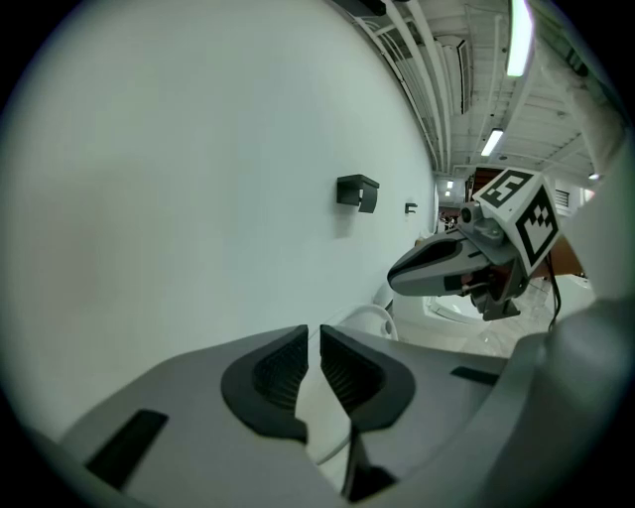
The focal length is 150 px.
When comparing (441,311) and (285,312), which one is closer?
(285,312)

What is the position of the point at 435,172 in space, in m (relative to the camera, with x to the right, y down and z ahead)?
(3.365, -2.240, 3.269)

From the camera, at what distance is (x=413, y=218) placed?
1.63 m

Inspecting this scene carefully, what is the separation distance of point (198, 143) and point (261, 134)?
154 millimetres

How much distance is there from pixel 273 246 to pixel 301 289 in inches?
7.31

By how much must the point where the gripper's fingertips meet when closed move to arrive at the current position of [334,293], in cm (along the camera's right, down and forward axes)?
(7.7, 13.4, 54.1)

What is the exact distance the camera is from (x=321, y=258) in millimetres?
549

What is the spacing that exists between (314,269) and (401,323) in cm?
94.6

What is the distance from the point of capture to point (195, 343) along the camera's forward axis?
273mm

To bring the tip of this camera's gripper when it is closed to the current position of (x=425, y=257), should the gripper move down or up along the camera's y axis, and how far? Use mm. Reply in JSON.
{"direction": "up", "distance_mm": 45}

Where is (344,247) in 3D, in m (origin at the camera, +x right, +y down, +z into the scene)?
(0.127, -0.017, 0.646)

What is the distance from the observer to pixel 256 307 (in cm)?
38.8

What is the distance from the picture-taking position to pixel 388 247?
1.08 meters

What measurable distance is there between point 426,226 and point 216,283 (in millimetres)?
3529

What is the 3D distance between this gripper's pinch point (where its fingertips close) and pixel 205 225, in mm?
307

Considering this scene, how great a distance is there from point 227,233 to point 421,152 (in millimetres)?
2833

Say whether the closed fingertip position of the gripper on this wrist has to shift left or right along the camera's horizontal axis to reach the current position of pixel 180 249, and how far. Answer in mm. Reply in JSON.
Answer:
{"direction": "left", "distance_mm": 280}

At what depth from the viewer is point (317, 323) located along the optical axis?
59.9 centimetres

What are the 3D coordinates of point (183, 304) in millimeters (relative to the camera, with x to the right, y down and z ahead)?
(-288, 115, 252)

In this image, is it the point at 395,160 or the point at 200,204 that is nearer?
the point at 200,204

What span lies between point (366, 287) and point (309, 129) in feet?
2.83

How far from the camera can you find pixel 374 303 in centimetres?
107.3

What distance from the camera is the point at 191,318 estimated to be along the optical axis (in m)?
0.27

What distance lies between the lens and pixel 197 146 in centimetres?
22.0

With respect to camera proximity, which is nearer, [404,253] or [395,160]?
[395,160]

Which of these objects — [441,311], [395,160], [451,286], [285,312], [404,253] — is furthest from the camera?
[404,253]

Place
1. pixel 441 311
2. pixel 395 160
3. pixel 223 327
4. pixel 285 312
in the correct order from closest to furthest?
1. pixel 223 327
2. pixel 285 312
3. pixel 441 311
4. pixel 395 160
